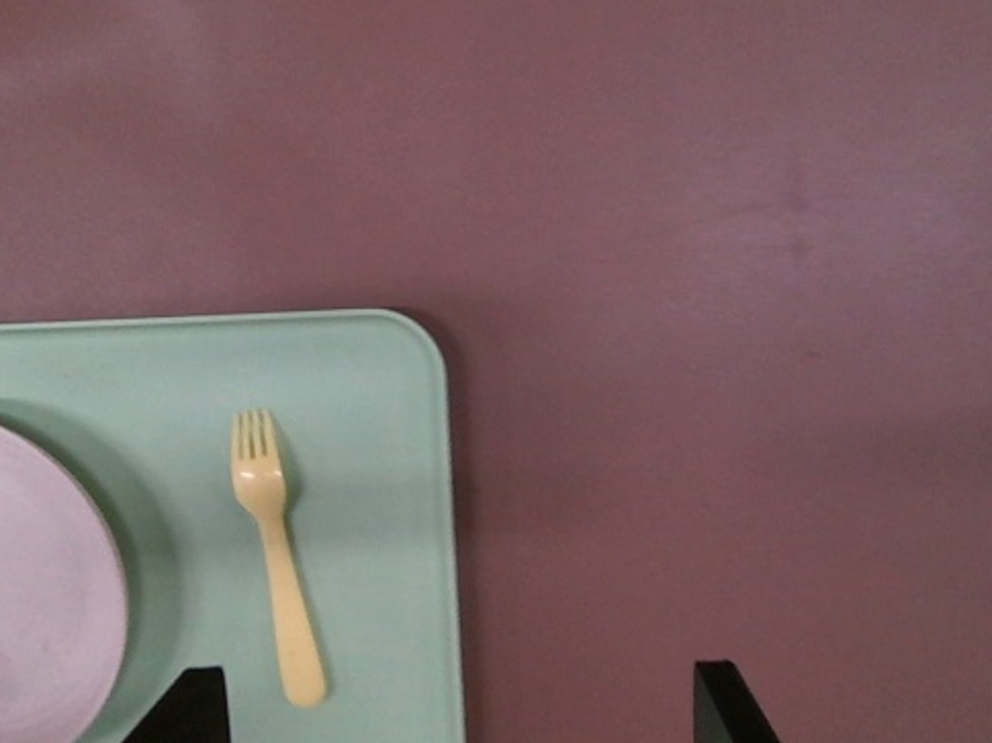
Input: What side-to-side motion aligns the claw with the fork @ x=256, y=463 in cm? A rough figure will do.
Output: left by 12
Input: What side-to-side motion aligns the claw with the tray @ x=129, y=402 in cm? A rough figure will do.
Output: left by 18
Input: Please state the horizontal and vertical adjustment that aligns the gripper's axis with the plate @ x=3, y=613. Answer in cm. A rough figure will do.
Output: left by 26; down by 9
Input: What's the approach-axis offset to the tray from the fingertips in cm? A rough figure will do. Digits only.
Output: 24
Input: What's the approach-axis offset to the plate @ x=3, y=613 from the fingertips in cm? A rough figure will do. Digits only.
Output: 24
